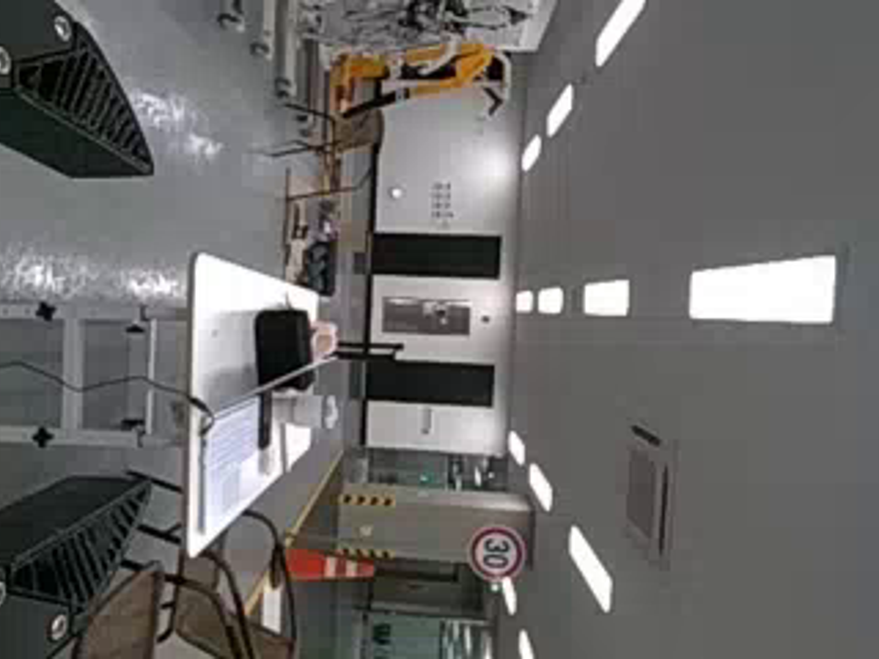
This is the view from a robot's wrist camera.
Query: Let's figure out how wide the round sign is.
Result: 0.41 meters
